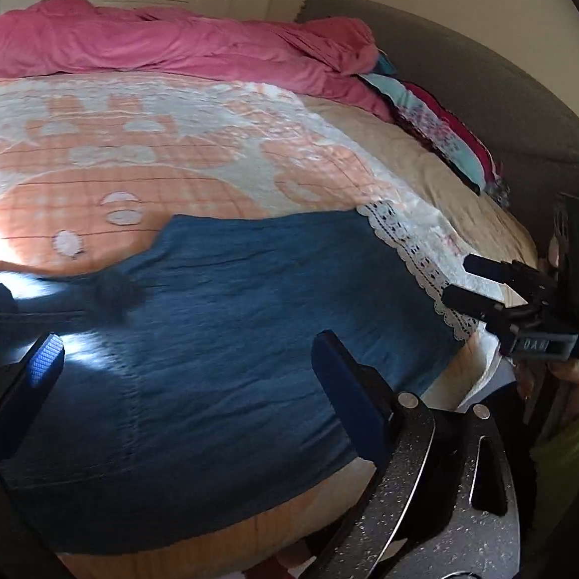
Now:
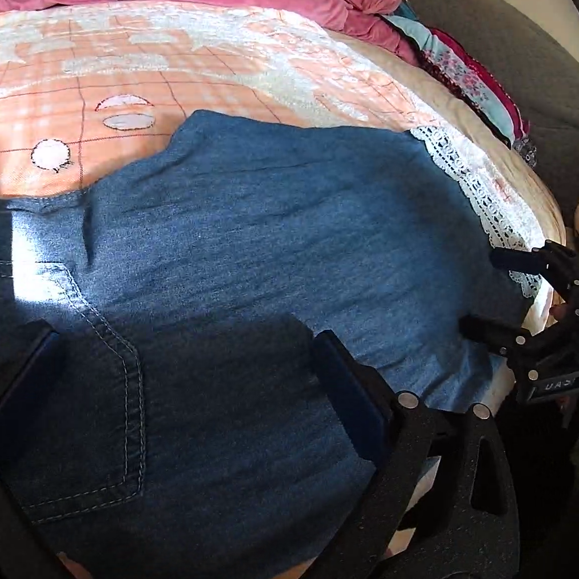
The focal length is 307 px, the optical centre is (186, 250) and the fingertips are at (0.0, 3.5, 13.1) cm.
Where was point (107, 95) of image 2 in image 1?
[108, 191]
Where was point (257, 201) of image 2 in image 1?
[214, 285]
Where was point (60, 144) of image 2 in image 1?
[74, 235]
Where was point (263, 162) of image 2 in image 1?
[221, 256]
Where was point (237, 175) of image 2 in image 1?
[200, 268]
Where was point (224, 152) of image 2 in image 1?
[193, 251]
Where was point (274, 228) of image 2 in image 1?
[226, 303]
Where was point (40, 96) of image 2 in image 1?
[55, 186]
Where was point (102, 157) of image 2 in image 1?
[106, 248]
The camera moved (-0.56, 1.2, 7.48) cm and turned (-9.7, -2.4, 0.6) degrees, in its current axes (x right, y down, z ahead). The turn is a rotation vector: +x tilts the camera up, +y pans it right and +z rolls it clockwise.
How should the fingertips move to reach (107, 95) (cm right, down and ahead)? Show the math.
Match in image 1: (108, 191)
Lens distortion: too large to triangulate
Depth ≈ 21.4 cm
Right of the camera ≈ -6.2 cm
Down from the camera ≈ -12.2 cm
From the fingertips = (right, down, depth) - fingertips = (-6.2, -12.2, 21.4) - (0.0, 3.5, 13.1) = (-6.2, -15.7, 8.3) cm
Between the fingers? no
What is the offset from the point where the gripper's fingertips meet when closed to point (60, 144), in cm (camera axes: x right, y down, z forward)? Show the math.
Match in image 1: (74, 235)
Lens distortion: too large to triangulate
Depth ≈ 17.3 cm
Right of the camera ≈ -7.9 cm
Down from the camera ≈ -6.7 cm
From the fingertips = (right, down, depth) - fingertips = (-7.9, -6.7, 17.3) - (0.0, 3.5, 13.1) = (-7.9, -10.2, 4.2) cm
Between the fingers? no
